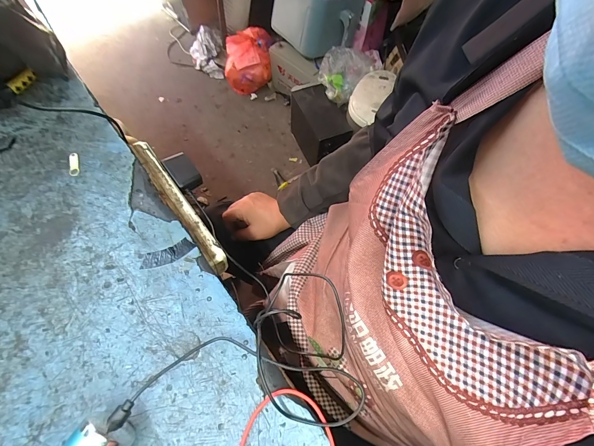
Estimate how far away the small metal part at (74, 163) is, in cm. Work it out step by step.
Edge pixels: (74, 152), (74, 176)
Actual size ≈ 2.9 cm
Size in pixels = 176 - 152 = 24 px
Focal length ≈ 300 px
Distance = focal length * actual size / size in pixels = 300 * 2.9 / 24 = 36.2 cm
